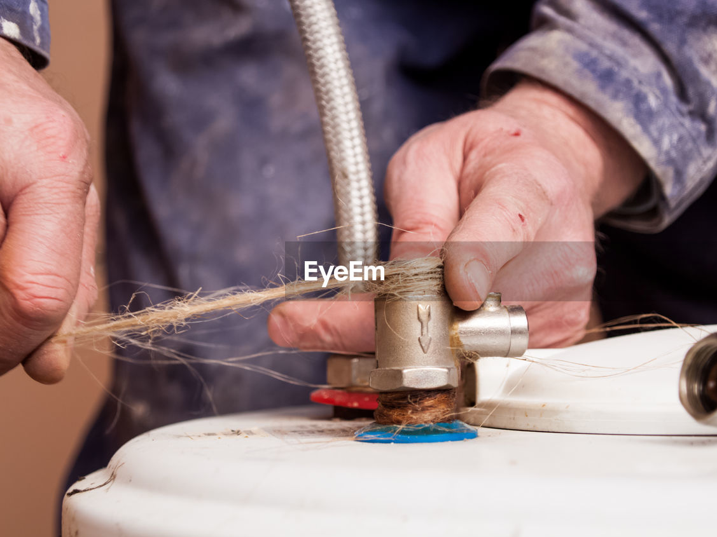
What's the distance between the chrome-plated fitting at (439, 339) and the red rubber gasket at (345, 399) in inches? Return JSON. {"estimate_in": 3.0}
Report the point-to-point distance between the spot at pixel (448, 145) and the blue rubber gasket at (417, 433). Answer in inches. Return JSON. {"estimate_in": 6.6}
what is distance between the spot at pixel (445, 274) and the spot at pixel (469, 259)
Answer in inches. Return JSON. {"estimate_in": 0.4}
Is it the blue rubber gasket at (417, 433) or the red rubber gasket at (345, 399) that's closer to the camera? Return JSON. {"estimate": "blue rubber gasket"}
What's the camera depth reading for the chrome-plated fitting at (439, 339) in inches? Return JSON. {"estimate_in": 13.6}
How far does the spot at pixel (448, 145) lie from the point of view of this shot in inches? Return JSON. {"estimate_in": 18.2}
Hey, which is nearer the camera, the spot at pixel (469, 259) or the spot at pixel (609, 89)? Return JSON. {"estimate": "spot at pixel (469, 259)"}
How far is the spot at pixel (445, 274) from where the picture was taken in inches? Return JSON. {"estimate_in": 13.4}
